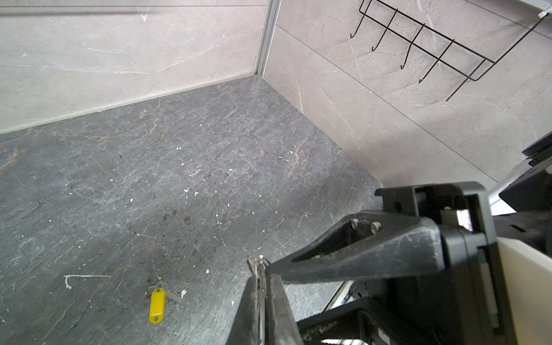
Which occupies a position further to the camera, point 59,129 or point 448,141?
point 448,141

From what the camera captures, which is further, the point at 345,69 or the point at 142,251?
the point at 345,69

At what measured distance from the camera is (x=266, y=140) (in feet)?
2.250

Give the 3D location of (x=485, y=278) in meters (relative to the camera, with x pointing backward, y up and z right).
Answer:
(-0.097, -0.041, 0.087)

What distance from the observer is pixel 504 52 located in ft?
1.562

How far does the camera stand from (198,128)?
2.075 ft

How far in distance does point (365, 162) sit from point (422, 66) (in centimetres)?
32.0

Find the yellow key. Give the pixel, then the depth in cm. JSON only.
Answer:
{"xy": [157, 305], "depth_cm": 36.1}

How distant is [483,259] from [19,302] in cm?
54.9

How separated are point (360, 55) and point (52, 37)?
77.9cm

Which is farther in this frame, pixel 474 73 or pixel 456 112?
pixel 456 112

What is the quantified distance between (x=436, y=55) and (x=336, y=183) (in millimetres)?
386

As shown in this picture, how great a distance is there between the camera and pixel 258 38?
84.0cm

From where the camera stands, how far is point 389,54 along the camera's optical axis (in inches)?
24.31

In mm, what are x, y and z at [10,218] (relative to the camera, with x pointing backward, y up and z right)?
(-370, -79, -484)

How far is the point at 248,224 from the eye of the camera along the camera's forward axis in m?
0.501

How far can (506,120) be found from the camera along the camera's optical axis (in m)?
0.516

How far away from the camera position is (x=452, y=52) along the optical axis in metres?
0.527
